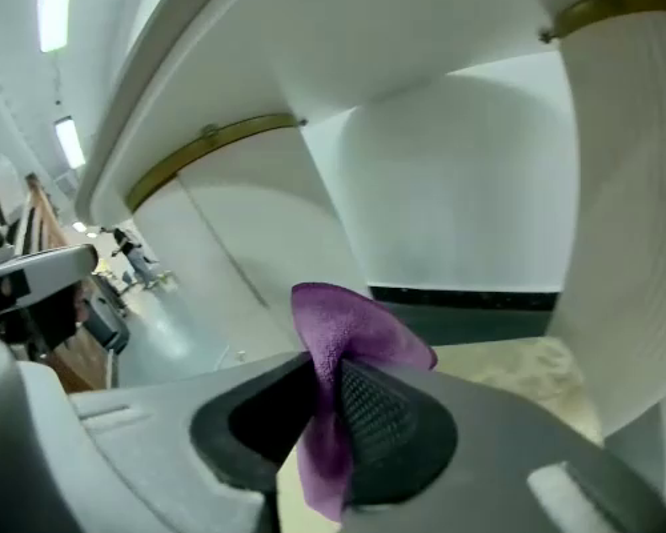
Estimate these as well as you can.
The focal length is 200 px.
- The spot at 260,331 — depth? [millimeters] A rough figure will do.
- Approximately 338 mm.
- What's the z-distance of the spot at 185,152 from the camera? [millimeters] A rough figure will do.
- It's about 191 mm away.
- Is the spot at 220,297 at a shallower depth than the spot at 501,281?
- yes
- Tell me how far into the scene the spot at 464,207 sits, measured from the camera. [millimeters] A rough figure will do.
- The depth is 486 mm.
